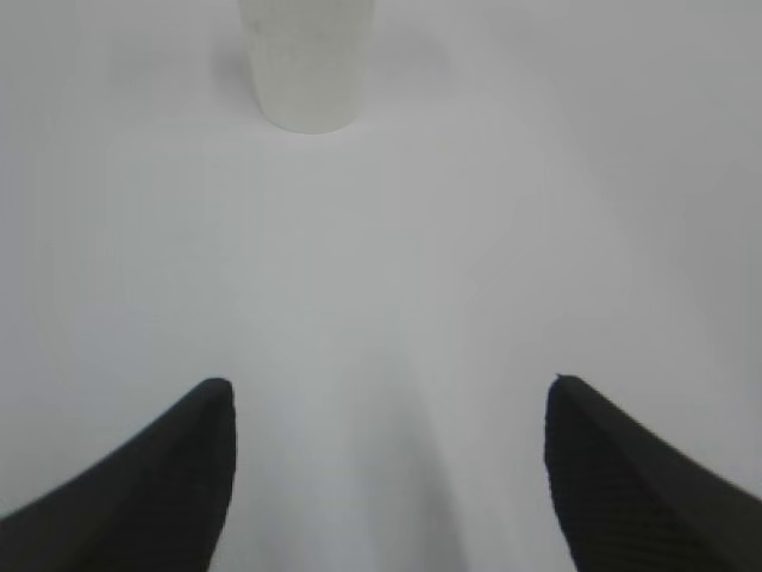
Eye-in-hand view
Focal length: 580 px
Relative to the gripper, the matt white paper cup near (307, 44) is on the left.
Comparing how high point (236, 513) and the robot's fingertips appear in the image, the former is lower.
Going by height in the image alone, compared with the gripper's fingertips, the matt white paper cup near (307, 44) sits higher.
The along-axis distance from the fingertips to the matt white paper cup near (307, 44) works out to 16.6 centimeters.
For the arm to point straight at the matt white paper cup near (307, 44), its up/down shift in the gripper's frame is 7.1 centimeters up.
